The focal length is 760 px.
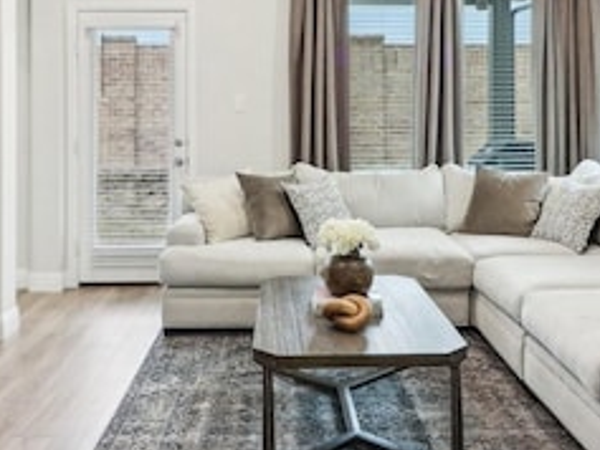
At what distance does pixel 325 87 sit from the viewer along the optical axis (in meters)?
5.40

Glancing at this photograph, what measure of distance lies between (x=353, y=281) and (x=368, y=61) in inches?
114

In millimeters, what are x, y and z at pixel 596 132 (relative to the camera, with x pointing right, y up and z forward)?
(2062, 656, 5232)

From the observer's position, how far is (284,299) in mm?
3378

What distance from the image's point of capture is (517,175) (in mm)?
4926

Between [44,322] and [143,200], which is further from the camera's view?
[143,200]

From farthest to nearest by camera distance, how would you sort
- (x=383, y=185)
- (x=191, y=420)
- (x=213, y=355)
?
(x=383, y=185), (x=213, y=355), (x=191, y=420)

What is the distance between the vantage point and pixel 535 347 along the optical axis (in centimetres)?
339

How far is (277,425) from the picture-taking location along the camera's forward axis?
318 centimetres

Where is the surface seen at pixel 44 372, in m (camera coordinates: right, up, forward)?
(-1.26, -0.71, 3.92)

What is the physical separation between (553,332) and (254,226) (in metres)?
2.21

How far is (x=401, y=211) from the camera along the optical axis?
5.11 m

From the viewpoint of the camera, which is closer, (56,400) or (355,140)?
(56,400)

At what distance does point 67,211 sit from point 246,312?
1899mm

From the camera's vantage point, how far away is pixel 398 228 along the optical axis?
5.05 meters

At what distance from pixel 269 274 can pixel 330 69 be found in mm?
1734

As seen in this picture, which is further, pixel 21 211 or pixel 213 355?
pixel 21 211

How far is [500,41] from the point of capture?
561 centimetres

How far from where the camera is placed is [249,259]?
444 cm

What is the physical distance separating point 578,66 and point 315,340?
350 cm

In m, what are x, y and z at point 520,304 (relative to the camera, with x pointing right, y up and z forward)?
(1.01, -0.35, 3.54)

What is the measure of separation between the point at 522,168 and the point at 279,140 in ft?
6.02

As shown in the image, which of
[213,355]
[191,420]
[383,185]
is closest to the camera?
[191,420]
